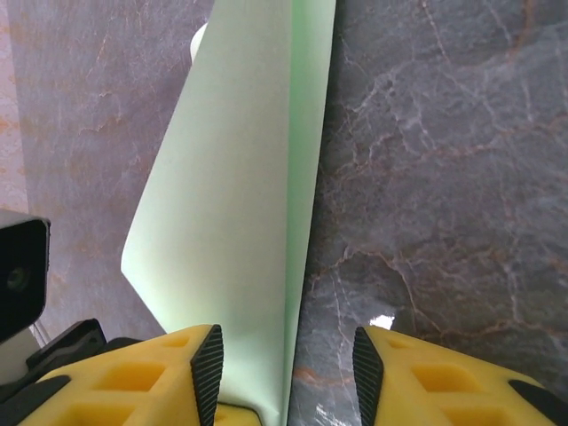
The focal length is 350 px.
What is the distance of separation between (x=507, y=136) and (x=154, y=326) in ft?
0.696

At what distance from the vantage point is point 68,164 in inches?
12.83

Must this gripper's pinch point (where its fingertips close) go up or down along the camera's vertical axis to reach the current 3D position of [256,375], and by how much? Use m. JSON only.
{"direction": "down", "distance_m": 0.020}

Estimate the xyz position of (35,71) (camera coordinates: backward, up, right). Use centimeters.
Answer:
(-39.3, 15.9, -28.9)

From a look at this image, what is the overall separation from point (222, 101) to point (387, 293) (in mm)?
73

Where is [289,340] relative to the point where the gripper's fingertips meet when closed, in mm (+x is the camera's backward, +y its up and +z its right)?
(-22, -8, 0)

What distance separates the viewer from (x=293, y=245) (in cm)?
10.7

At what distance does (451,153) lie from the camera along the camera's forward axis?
80 mm

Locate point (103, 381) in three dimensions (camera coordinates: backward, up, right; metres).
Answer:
(-0.064, -0.032, -0.034)

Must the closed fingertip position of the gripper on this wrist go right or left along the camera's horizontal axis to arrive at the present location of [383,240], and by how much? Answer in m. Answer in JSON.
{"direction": "right", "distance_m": 0.026}

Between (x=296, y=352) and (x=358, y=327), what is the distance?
4.3cm

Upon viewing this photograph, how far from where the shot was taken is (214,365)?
0.285 feet

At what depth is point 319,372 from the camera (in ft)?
0.384

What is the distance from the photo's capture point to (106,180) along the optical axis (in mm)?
253

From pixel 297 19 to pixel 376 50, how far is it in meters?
0.023

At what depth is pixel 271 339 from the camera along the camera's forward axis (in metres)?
0.114

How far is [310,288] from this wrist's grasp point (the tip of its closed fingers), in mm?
26

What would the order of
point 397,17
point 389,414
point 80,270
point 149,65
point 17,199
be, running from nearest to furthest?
point 389,414 < point 397,17 < point 149,65 < point 80,270 < point 17,199

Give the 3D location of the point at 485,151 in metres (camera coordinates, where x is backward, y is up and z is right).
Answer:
(-0.075, 0.013, 0.043)

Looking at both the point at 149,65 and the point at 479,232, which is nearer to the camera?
the point at 479,232

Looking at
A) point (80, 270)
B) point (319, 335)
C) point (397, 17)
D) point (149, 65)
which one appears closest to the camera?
point (397, 17)

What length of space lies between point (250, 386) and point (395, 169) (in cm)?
8.5

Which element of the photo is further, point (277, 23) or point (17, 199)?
point (17, 199)

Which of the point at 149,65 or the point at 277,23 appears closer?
the point at 277,23

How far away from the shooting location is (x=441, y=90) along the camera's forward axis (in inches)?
3.15

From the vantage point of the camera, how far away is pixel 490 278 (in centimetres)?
7.7
